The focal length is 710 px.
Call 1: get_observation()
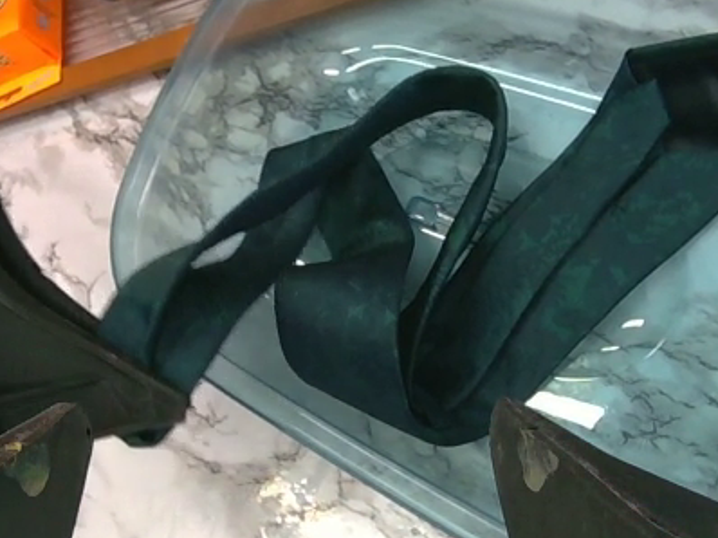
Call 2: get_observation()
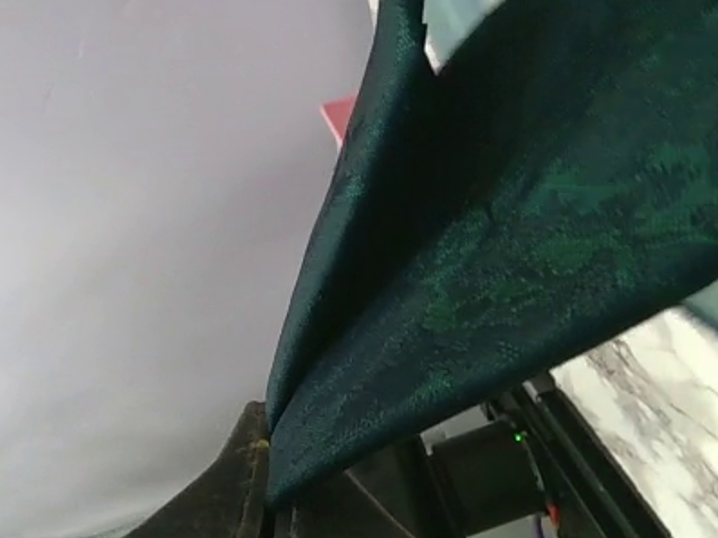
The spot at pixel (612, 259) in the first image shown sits thirty-four centimetres from the camera.
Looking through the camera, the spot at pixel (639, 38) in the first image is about thirty-eight centimetres away.
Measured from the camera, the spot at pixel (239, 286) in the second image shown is sixty-six centimetres away.
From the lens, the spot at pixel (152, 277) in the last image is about sixty-three centimetres away.
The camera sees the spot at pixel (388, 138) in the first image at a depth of forty-two centimetres.
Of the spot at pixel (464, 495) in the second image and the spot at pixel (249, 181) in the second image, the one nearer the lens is the spot at pixel (464, 495) in the second image.
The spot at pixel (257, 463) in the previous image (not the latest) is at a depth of forty centimetres.
